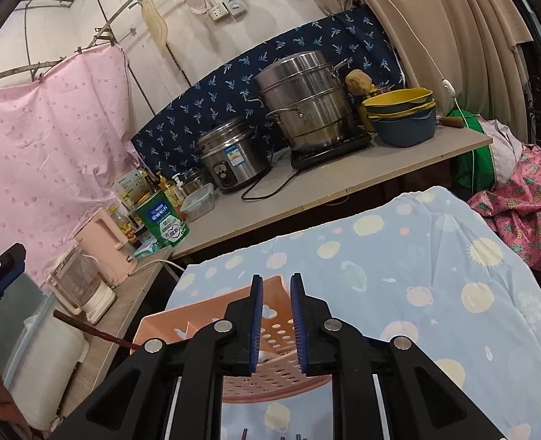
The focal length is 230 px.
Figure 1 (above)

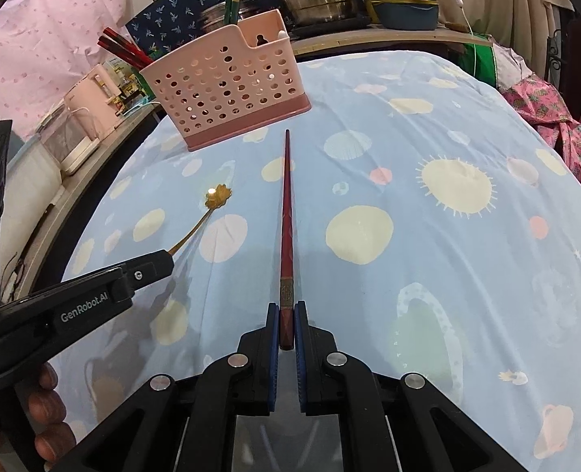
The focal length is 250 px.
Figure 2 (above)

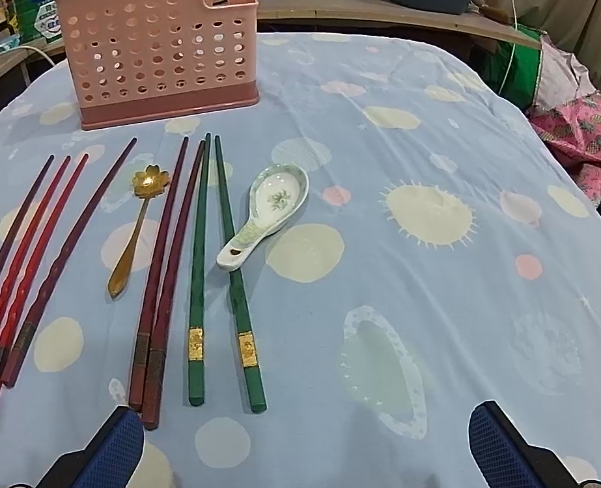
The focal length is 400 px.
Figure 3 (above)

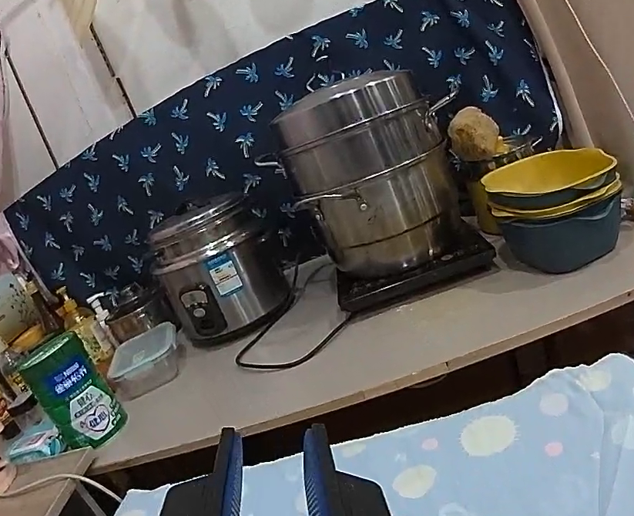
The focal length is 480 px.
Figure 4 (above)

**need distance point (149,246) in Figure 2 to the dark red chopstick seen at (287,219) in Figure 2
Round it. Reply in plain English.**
Best guess: 15 cm.

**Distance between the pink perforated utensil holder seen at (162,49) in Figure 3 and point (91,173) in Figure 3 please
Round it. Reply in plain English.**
Estimated: 13 cm.

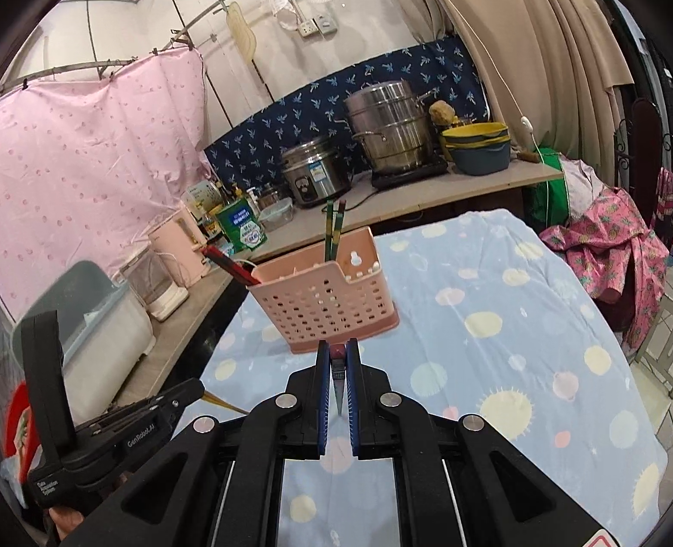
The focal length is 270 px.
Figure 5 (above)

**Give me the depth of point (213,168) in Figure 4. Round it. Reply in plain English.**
111 cm or so.

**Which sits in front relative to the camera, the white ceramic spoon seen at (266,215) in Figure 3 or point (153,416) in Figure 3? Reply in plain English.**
That would be point (153,416) in Figure 3.

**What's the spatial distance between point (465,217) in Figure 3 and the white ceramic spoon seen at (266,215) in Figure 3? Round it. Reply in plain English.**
It comes to 14 cm.

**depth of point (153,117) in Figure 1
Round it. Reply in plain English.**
Estimated at 112 cm.

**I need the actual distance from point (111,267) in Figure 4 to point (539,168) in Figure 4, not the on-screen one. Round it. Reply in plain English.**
Just about 107 cm.

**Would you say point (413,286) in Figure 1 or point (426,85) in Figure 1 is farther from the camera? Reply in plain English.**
point (426,85) in Figure 1

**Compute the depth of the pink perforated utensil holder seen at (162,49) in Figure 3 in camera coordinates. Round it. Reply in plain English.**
About 32 cm.

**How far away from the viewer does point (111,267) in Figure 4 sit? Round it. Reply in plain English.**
Approximately 122 cm.

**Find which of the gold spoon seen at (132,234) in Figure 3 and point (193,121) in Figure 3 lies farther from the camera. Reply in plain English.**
Point (193,121) in Figure 3 is the farther one.

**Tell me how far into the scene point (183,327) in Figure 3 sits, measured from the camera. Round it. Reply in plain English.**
The camera is 20 cm from point (183,327) in Figure 3.

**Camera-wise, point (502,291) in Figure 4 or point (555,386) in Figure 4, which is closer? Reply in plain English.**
The nearer one is point (555,386) in Figure 4.

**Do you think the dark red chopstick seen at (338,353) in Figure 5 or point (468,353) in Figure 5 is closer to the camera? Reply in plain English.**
The dark red chopstick seen at (338,353) in Figure 5, by the look of it.

